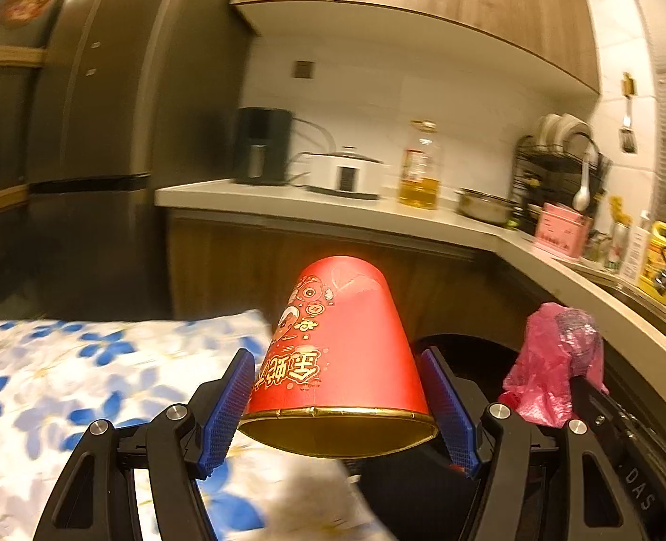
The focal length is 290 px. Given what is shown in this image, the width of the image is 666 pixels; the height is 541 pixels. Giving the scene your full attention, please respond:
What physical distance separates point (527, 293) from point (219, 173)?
116.1cm

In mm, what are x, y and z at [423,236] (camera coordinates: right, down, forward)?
(235, -88, 732)

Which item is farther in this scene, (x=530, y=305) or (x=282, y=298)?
(x=282, y=298)

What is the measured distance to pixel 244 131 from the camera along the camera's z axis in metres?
0.960

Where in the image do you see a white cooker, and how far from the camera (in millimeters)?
(347, 173), 921 millimeters

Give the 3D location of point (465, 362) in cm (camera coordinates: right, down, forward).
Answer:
(17.5, 12.1, 34.7)

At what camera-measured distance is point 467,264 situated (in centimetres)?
76.2

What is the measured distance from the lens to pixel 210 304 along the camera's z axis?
85.7cm

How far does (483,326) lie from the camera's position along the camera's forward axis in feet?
2.457

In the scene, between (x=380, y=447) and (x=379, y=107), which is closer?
(x=380, y=447)

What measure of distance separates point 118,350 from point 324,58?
51.89 inches

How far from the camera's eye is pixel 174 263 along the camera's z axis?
2.691 feet

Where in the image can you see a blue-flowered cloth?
[56, 375]

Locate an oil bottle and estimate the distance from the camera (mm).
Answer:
(419, 171), 996 mm

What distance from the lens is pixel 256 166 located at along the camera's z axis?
96.5cm

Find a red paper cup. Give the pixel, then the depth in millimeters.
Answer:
[340, 351], 100 millimeters

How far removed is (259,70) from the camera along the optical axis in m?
1.087

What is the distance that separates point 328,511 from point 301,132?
1273 mm

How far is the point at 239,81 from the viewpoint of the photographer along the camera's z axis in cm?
105.9

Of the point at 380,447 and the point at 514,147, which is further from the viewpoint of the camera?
the point at 514,147

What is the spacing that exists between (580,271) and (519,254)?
242mm
